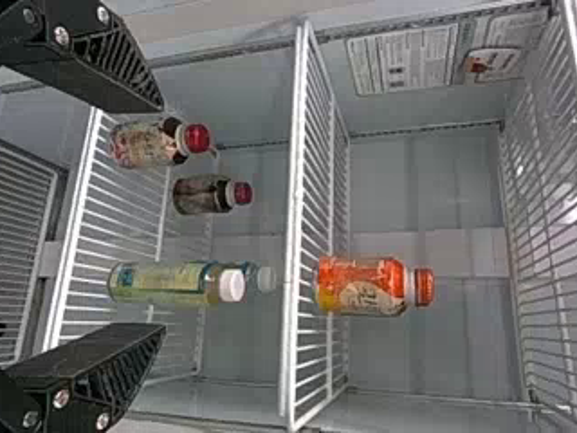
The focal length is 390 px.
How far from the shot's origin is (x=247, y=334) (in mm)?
750

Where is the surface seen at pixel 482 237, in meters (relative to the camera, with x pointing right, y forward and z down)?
(0.332, 0.657, 0.036)

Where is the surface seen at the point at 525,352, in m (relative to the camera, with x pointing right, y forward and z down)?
(0.356, 0.572, 0.205)

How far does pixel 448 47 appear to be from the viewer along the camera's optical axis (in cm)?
50.9

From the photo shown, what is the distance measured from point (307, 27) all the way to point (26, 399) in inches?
17.82

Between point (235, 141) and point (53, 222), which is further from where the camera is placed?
point (53, 222)

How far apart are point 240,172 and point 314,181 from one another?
14.60 inches

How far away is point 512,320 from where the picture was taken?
622 millimetres

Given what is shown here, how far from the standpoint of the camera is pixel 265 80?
23.66 inches

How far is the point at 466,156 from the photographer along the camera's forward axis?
0.71m

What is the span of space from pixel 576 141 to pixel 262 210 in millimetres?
547

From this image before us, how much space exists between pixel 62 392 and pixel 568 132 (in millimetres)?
479

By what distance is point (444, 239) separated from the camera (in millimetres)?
676

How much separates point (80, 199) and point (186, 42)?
247 millimetres

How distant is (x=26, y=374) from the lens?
12.1 cm

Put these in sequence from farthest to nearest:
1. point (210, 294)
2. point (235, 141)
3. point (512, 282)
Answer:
point (235, 141) → point (512, 282) → point (210, 294)

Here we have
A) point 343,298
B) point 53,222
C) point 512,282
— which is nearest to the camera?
point 343,298

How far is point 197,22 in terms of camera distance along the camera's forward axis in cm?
49.5

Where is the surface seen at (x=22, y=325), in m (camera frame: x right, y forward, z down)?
(-0.587, 0.882, 0.241)

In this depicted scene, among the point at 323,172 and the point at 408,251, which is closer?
the point at 323,172

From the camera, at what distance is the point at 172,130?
515 mm

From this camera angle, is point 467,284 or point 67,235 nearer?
point 67,235

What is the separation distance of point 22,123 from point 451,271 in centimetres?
85.1
